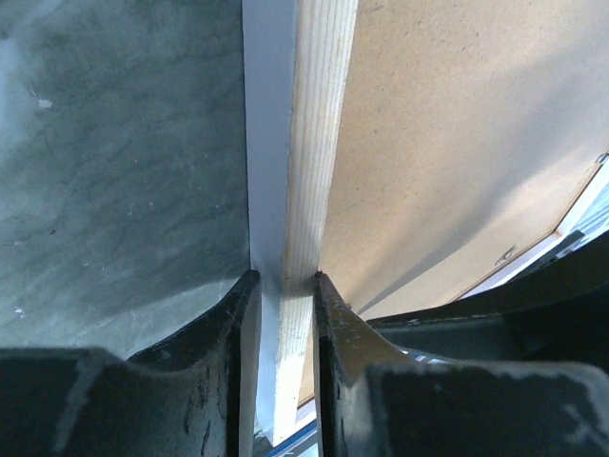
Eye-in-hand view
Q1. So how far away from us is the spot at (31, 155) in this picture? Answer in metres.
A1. about 0.083 m

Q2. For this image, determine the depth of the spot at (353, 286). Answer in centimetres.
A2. about 20.9 cm

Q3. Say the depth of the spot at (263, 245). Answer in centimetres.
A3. about 13.5 cm

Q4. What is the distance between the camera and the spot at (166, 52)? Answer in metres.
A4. about 0.086 m

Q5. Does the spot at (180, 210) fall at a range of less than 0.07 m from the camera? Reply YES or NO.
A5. NO

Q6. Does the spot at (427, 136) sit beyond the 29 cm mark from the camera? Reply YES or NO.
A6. NO

